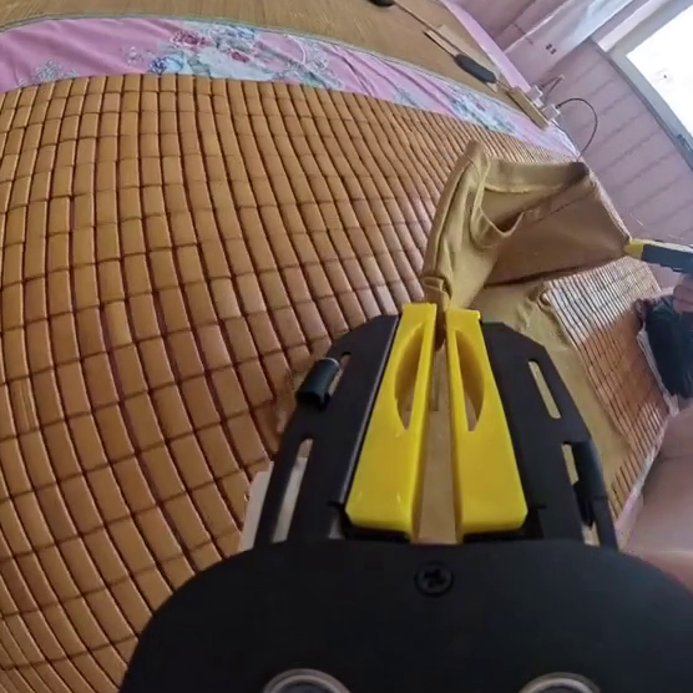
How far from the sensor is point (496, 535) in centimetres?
6.0

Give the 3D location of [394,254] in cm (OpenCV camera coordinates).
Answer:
(6.5, -12.9, 48.4)

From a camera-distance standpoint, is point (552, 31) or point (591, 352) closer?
point (591, 352)

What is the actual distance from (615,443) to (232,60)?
102.8 centimetres

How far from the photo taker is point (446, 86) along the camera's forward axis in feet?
2.635

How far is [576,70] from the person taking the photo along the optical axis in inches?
55.10

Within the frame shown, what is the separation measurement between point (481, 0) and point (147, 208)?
89.98 inches

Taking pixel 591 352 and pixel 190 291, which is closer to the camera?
pixel 190 291

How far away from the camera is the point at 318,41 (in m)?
0.616

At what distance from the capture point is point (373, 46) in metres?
0.710

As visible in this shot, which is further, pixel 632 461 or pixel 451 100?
pixel 451 100

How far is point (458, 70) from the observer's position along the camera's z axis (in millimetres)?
897

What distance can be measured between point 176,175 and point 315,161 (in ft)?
0.675

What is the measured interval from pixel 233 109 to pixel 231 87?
59 millimetres

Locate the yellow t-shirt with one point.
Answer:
(519,217)

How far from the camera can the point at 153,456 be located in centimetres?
28.8

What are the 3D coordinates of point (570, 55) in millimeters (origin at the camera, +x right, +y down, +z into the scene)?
(1287, -1851, 1387)

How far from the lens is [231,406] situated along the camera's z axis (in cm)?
33.2
